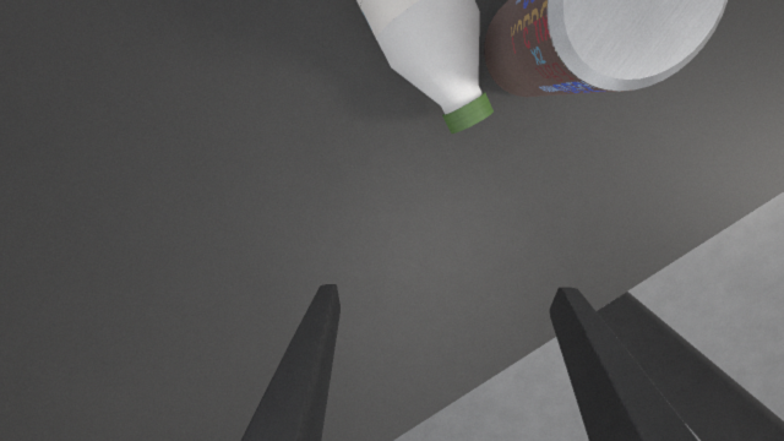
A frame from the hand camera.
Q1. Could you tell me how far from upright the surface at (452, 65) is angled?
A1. 64°

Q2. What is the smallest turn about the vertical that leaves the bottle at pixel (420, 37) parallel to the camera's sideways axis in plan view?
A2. 61°

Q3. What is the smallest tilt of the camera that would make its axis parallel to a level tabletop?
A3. 72°

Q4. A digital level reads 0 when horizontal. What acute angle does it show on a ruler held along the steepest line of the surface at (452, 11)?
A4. 23°

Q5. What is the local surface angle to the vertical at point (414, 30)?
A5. 70°

